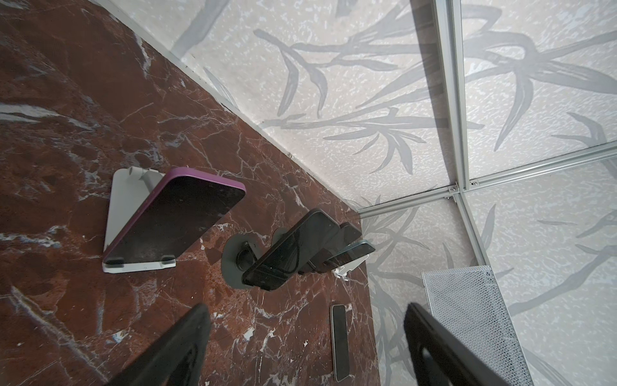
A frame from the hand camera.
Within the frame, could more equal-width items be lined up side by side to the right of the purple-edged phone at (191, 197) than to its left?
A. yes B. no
A
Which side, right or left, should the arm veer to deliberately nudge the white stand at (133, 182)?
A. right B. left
B
